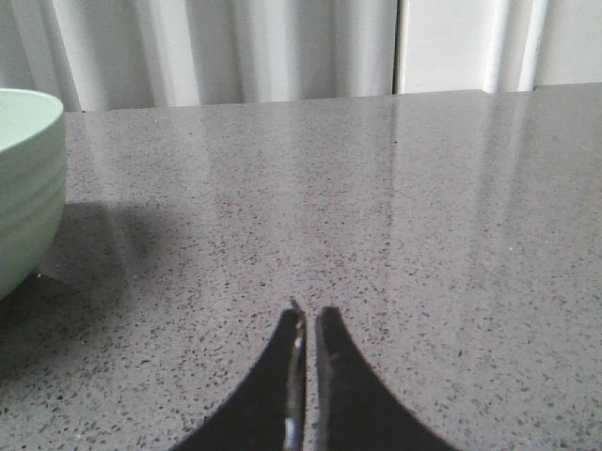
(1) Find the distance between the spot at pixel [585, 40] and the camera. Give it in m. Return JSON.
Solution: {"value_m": 0.632}
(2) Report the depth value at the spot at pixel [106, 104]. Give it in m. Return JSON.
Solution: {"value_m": 0.647}
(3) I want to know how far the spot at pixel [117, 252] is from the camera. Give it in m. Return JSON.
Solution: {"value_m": 0.301}
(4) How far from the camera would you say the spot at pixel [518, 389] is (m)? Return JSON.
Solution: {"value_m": 0.191}
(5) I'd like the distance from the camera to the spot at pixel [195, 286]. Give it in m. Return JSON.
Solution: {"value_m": 0.264}
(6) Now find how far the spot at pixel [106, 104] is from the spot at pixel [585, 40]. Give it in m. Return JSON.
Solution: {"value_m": 0.664}
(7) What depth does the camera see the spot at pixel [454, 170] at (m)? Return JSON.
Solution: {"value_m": 0.399}
